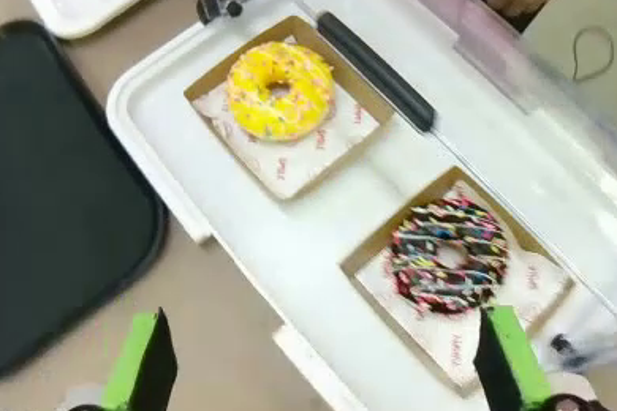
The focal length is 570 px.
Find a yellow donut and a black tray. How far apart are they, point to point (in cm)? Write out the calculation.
Yellow donut: pixel (271, 114), depth ≈ 47.7 cm
Black tray: pixel (24, 215), depth ≈ 47.3 cm
Difference in the image plane ≈ 25.8 cm
Depth difference = 47.7 − 47.3 = 0.4 cm
Straight-line distance = √(difference in the image plane² + depth difference²) = √(25.8² + 0.4²) = 25.8 cm
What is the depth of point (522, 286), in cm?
43.6
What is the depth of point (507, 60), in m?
0.357
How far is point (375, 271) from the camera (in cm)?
45.3
